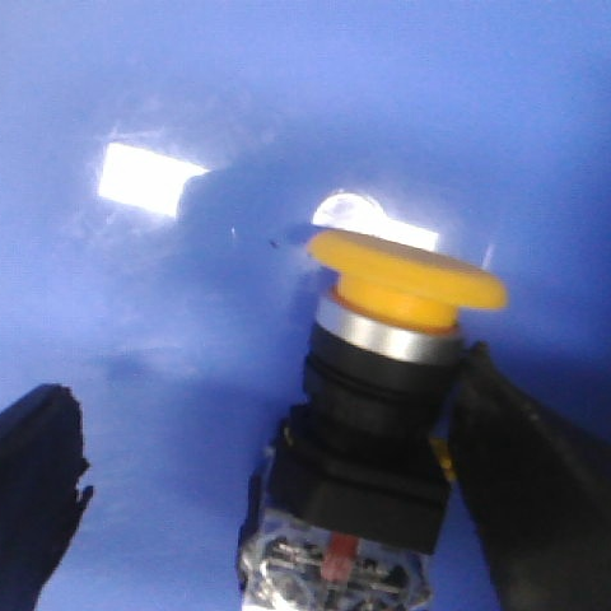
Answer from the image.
jaw alignment to the button at (374, 420) (mm):
right: 20 and up: 9
range to the button at (374, 420) (mm):
113
